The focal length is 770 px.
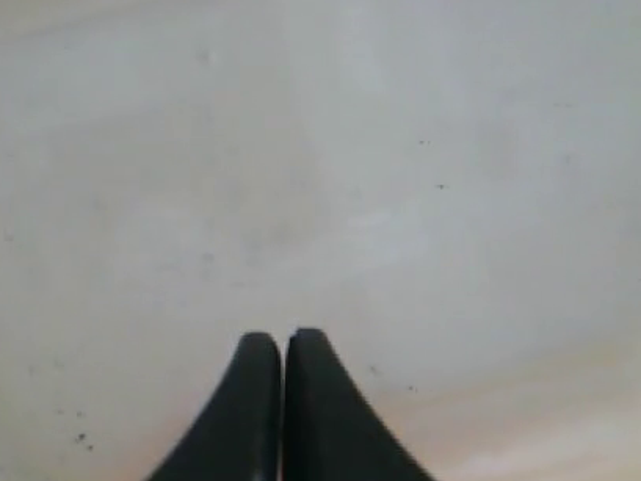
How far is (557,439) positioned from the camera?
0.179 meters

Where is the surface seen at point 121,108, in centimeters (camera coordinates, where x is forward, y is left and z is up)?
(14.7, 3.9, 2.6)

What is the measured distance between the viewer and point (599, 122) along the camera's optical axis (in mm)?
153

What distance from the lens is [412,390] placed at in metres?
0.173

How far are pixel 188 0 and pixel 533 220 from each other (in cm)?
8.1

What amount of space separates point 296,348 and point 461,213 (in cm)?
6.0

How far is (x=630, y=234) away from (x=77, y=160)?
113mm

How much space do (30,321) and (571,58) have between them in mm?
122

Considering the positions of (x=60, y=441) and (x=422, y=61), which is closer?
(x=422, y=61)

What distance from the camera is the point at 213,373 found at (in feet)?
0.557

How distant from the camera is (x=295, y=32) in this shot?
0.471 feet

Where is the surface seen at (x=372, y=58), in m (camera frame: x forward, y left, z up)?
(0.146, -0.010, 0.035)

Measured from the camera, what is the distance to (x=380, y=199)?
15.7cm

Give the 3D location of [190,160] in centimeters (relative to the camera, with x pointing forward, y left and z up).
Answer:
(15.2, 2.6, 1.6)

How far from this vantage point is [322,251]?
16.0 cm

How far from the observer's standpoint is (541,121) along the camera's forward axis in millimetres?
152

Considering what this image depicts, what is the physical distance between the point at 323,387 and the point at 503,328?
0.260ft

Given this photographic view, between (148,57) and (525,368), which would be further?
(525,368)

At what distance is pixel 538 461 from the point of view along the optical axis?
0.181 metres

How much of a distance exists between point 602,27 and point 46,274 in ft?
0.395
